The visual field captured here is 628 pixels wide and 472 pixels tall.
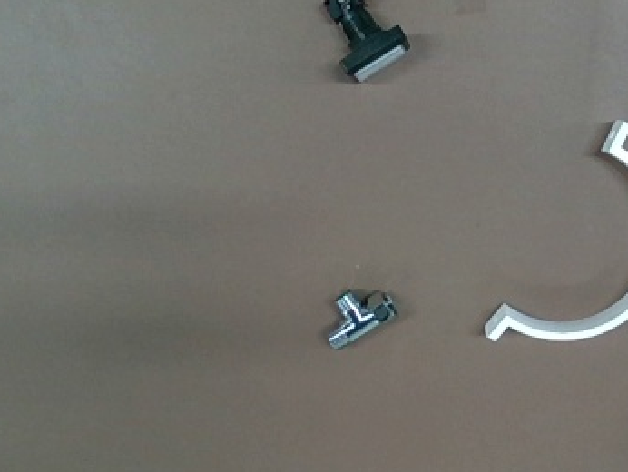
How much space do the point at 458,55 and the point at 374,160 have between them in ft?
0.330

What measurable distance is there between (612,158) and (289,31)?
10.32 inches

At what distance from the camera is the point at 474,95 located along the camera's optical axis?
0.522m

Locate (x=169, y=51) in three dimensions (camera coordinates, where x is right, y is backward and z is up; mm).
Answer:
(-105, -553, 138)

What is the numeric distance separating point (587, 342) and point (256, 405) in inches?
10.90

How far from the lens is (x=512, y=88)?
0.517 metres

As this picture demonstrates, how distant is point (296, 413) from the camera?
590mm

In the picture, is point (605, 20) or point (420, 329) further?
point (420, 329)

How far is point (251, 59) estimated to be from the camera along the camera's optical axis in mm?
544

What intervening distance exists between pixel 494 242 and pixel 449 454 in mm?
185

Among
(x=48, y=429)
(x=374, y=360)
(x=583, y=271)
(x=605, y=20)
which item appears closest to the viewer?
(x=605, y=20)

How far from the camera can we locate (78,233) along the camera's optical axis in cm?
59.0

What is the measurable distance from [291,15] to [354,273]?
0.201 meters

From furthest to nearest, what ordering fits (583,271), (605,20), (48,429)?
(48,429) → (583,271) → (605,20)

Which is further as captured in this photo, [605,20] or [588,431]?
[588,431]

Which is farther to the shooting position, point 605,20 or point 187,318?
point 187,318

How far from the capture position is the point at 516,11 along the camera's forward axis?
50.7cm

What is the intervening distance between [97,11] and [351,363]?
1.086 ft

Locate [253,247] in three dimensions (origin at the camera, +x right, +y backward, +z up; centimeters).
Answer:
(-4.6, -57.0, -1.0)

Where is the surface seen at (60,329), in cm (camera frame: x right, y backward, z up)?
(-20.3, -60.7, -7.7)

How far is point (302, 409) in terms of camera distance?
0.588m

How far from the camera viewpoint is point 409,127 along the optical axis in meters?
0.534

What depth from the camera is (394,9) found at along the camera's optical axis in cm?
52.1
